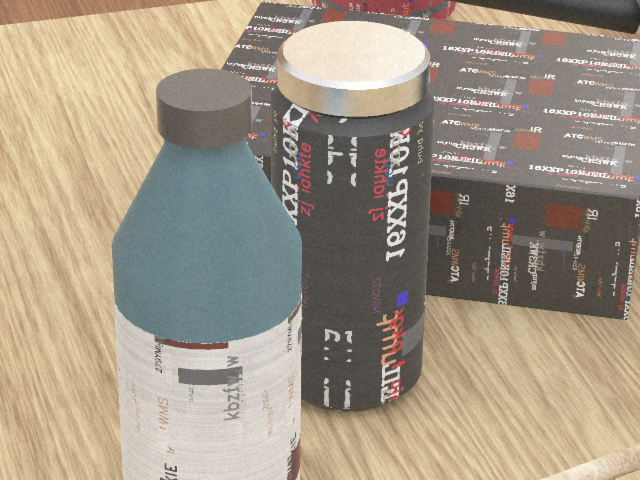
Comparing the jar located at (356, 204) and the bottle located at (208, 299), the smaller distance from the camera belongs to the bottle.
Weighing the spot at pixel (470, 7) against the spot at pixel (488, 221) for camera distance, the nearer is the spot at pixel (488, 221).
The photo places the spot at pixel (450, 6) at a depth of 108.6 centimeters.
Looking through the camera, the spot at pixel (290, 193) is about 72.5 centimeters away.
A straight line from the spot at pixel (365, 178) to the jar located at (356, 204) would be 1.1 centimeters long.
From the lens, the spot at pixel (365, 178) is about 71.1 centimeters away.
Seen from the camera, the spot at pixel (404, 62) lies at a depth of 70.9 centimeters.
